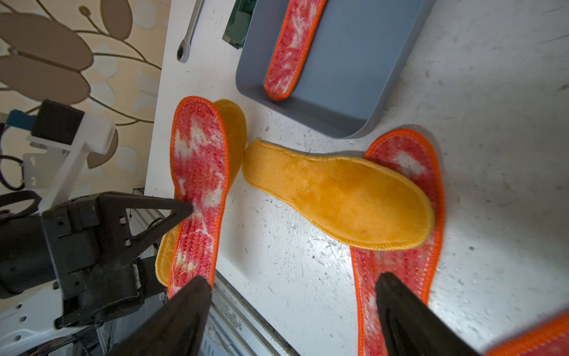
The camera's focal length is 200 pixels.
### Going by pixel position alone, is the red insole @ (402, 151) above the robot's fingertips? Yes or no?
yes

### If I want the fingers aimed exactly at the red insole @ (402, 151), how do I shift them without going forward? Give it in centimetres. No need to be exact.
right: 10 cm; up: 3 cm

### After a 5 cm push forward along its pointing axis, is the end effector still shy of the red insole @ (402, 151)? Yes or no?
yes

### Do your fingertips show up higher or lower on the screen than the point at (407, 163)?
lower

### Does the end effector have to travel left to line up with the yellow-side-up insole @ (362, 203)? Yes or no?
no

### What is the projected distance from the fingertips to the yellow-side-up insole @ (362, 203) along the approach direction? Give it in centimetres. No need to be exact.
9 cm

